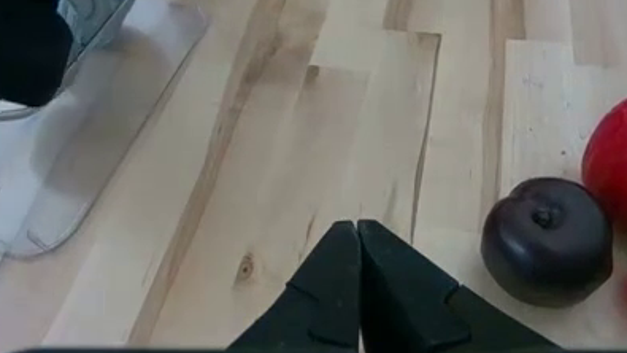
Please report the distance between the lens and the dark plum at (x=546, y=237). Reply in plain English.
In camera coordinates, the dark plum at (x=546, y=237) has a depth of 8.8 in.
Please report the distance between the lens and the spot at (x=310, y=188). Reply in plain English.
In camera coordinates, the spot at (x=310, y=188) has a depth of 11.9 in.
Please report the distance between the lens and the spot at (x=265, y=112). Reply in plain English.
In camera coordinates, the spot at (x=265, y=112) has a depth of 13.3 in.
Please report the distance between the lens and the spot at (x=100, y=115). Reply in plain English.
In camera coordinates, the spot at (x=100, y=115) has a depth of 13.9 in.
Please report the distance between the lens and the spot at (x=110, y=259). Reply in plain English.
In camera coordinates, the spot at (x=110, y=259) has a depth of 11.4 in.
